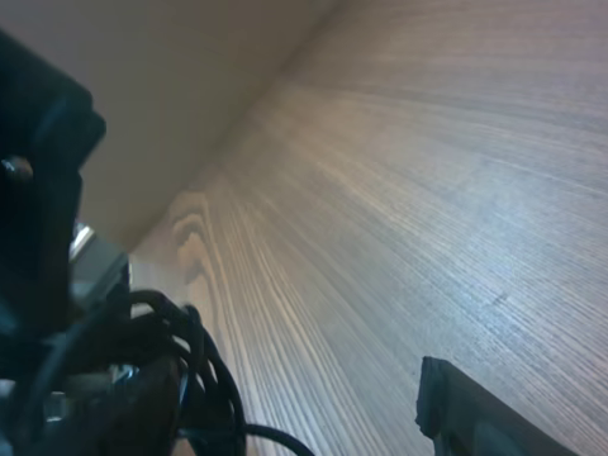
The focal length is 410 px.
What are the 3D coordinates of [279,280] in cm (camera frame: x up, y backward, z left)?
(-6.2, -48.6, 2.9)

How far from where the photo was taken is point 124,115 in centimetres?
81.2

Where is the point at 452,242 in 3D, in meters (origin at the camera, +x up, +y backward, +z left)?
(-0.012, -0.345, -0.125)

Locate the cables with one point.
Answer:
[189,367]

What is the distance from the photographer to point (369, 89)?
57.5cm

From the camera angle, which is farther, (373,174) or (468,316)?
(373,174)

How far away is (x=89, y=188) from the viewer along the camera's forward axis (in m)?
0.849

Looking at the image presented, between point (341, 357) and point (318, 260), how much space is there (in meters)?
0.123

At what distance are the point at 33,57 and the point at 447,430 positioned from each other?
0.533 feet

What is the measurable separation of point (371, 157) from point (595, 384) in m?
0.321

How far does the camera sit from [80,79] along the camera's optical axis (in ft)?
2.484

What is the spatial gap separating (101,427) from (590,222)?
0.313 m

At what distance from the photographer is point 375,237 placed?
41.2 cm

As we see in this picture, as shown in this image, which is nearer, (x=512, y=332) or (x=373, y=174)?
(x=512, y=332)

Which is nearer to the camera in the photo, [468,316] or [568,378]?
[568,378]

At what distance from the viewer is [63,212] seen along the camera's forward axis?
0.129m

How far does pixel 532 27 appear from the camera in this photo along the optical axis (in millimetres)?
414

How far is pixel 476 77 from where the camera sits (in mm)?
433
